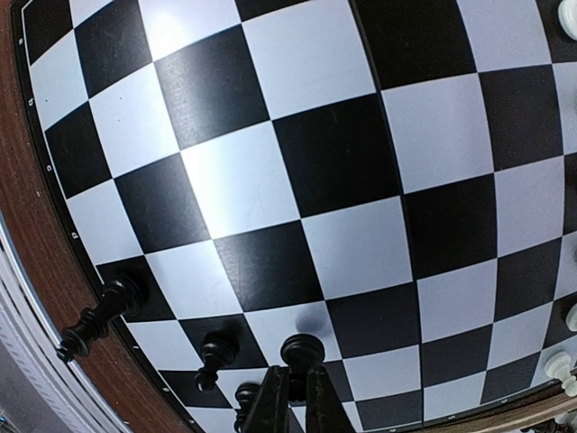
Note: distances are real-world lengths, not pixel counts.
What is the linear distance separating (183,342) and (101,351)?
0.097 m

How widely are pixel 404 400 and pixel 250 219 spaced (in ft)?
0.367

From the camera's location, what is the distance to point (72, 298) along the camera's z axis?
5.90 inches

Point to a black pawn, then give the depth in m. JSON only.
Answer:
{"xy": [303, 347], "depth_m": 0.098}

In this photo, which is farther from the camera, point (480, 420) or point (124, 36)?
point (480, 420)

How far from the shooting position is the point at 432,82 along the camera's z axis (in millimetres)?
77

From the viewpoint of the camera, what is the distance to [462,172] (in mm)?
84

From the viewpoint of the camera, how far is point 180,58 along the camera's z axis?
3.25 inches

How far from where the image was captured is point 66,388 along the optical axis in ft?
0.652

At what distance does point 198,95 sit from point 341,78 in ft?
0.141

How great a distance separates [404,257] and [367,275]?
14 millimetres

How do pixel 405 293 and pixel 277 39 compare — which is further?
pixel 405 293

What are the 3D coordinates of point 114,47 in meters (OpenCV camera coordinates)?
(-0.062, -0.058, 0.083)

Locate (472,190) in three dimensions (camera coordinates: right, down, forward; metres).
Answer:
(0.057, -0.007, 0.086)

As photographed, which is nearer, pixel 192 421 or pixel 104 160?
pixel 104 160

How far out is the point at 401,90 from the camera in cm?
7.9

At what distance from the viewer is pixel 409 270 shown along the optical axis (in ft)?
0.319

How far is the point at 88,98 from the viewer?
0.295 ft
